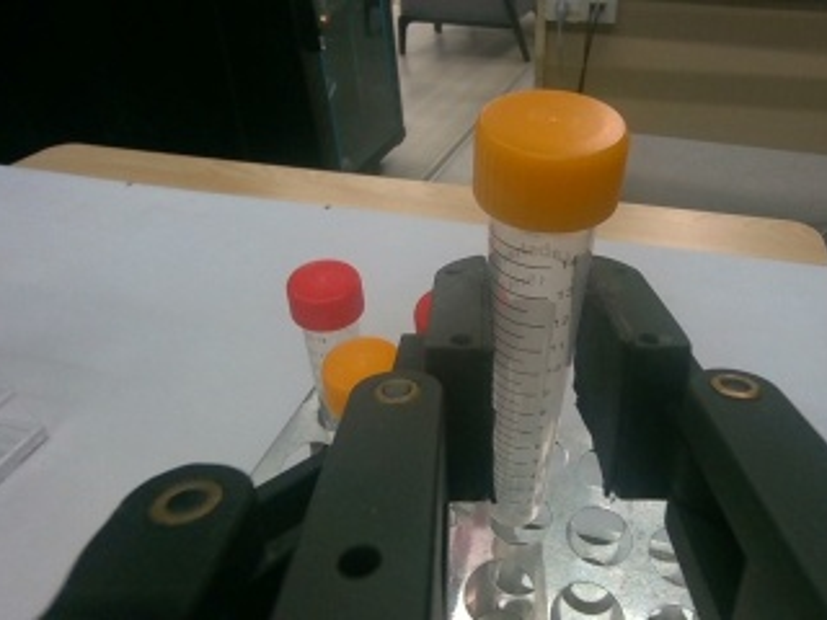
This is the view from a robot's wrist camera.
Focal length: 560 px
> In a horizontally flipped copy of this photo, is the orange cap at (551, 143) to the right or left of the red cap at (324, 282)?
left
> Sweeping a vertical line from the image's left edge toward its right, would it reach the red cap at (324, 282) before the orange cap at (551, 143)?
yes
